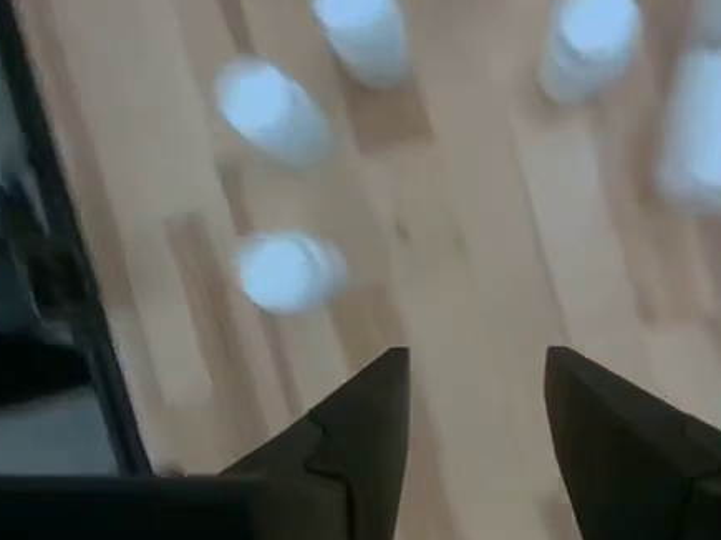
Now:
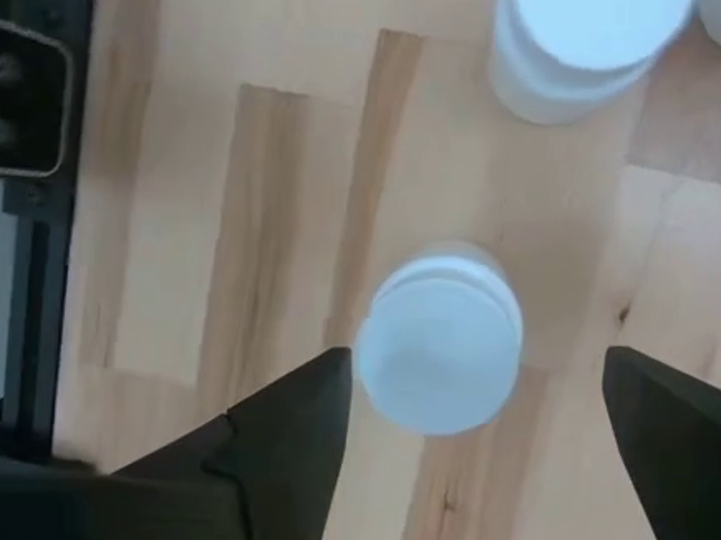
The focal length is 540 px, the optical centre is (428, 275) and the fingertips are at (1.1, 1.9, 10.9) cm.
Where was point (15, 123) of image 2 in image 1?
[62, 284]
